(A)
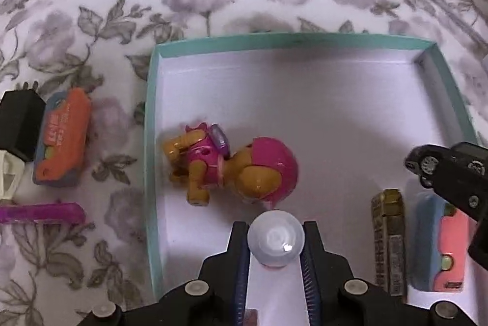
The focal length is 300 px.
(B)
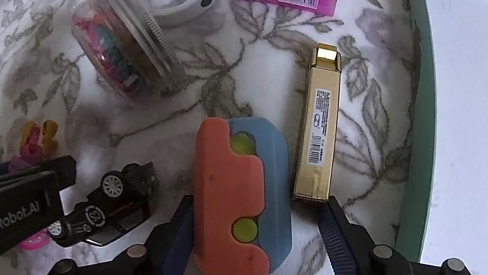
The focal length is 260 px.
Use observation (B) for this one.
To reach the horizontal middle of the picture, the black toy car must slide right.
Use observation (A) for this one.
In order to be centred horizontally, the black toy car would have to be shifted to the left.
